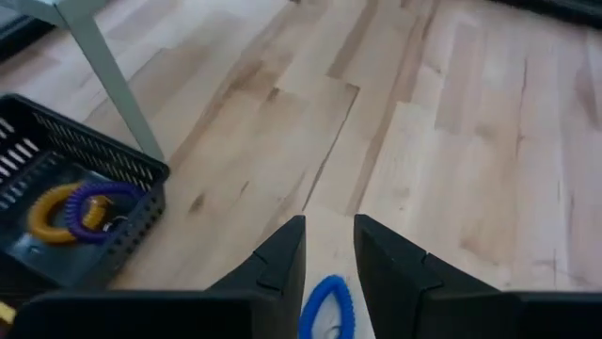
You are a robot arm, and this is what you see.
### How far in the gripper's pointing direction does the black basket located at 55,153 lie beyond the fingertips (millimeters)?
Approximately 159 millimeters.

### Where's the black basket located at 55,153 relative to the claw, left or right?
Left.

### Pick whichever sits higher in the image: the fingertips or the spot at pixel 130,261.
The fingertips.

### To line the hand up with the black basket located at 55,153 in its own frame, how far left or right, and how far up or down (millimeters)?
Left by 231 millimeters, then down by 21 millimeters.

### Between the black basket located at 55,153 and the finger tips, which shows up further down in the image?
The finger tips.

